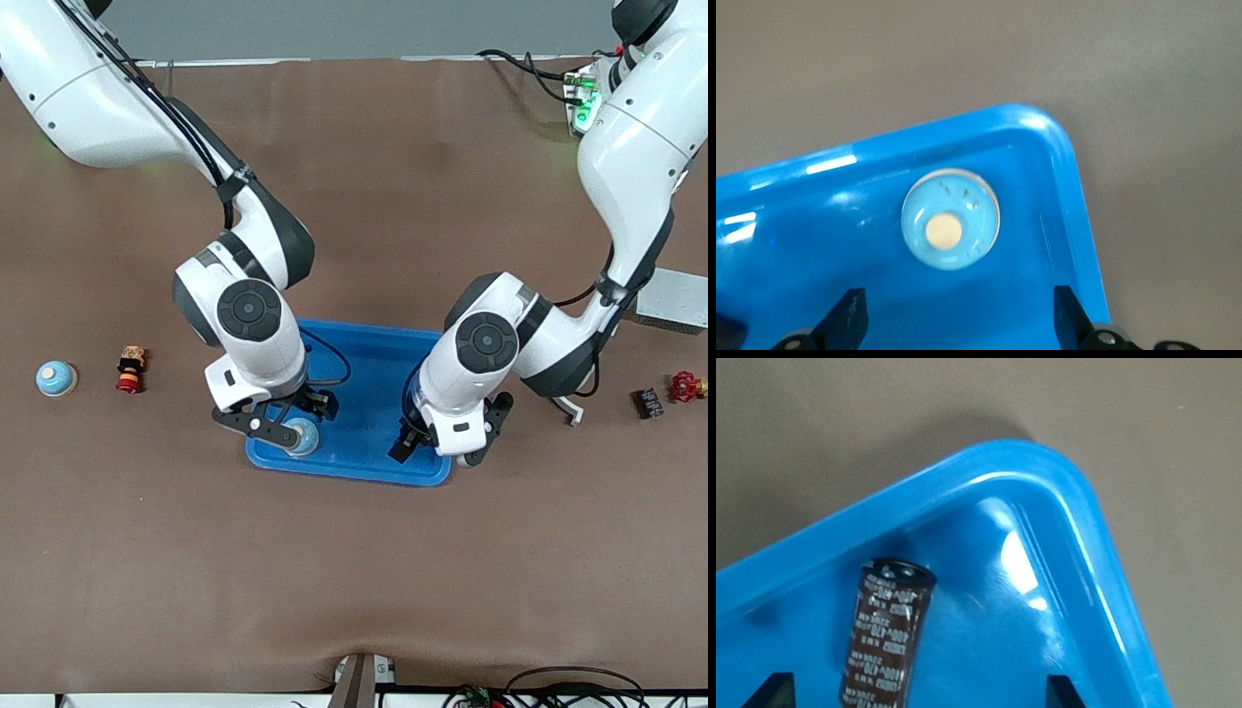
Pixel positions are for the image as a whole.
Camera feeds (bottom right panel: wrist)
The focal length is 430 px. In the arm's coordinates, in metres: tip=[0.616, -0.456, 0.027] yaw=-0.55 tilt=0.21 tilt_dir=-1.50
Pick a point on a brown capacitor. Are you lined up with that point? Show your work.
Brown capacitor: at (882, 643)
Spot straight below the gripper: (916, 657)
Gap right in the image ≈ -0.013 m
Gap up in the image ≈ 0.023 m
Image right, in the arm's axes = (cos(yaw), sin(yaw)) = (cos(-0.55), sin(-0.55)) = (0.853, -0.523)
Image up, in the arm's axes = (-sin(yaw), cos(yaw)) = (0.523, 0.853)
Move = gap right × image right + gap up × image up = -0.013 × (0.853, -0.523) + 0.023 × (0.523, 0.853) = (0.001, 0.026) m
Target = tip + move = (0.616, -0.456) + (0.001, 0.026) = (0.617, -0.430) m
Length of the move = √(0.001² + 0.026²) = 0.026 m
Lined up (within 0.02 m)? 0.026 ≥ 0.02, so no
